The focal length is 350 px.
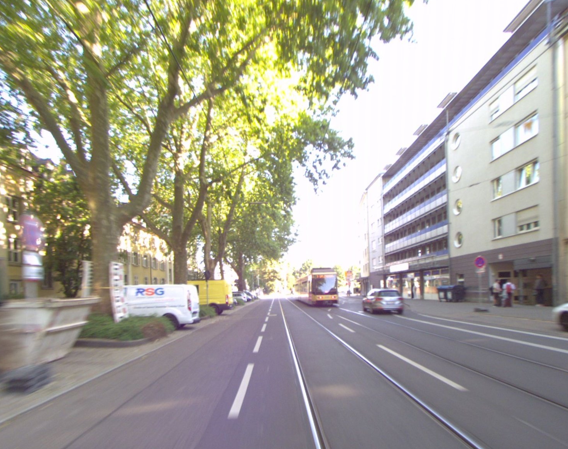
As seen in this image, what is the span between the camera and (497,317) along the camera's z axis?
1516 centimetres

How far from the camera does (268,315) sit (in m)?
22.7

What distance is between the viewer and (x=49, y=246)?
27064mm

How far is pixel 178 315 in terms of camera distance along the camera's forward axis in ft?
46.2

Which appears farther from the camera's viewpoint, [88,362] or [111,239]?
[111,239]

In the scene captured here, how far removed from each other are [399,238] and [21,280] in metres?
43.6

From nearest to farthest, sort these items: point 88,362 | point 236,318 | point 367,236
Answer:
point 88,362, point 236,318, point 367,236

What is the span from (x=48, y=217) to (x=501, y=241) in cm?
3327

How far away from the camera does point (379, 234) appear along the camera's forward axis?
5306 centimetres

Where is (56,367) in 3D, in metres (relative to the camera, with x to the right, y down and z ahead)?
(-5.37, 3.35, 7.65)

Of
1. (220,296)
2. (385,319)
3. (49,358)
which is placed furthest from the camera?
(220,296)

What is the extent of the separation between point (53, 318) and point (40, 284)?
22.7 metres

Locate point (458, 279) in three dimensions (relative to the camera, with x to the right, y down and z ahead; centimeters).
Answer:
(1484, 484, 2992)

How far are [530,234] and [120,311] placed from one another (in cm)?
2296

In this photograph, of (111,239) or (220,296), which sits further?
(220,296)

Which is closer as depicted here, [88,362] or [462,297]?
[88,362]

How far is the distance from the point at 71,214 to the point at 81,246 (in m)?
3.19

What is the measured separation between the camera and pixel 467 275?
94.0ft

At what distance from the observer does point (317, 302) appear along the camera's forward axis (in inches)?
1148

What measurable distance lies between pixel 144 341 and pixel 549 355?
34.9 feet

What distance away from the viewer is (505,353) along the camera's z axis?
24.9 feet

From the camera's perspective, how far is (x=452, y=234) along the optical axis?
31312 mm

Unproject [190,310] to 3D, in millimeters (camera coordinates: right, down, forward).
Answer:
(-3950, 3629, 14274)
